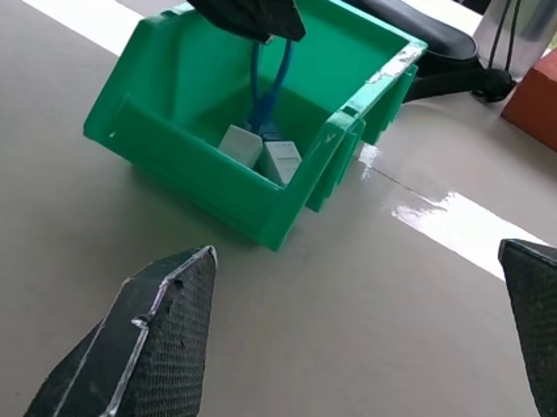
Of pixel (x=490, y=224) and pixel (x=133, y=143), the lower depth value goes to pixel (x=133, y=143).
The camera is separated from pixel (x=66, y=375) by 7 cm.
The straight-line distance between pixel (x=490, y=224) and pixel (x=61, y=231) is 27 cm.
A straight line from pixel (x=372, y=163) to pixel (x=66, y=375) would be 32 cm long.
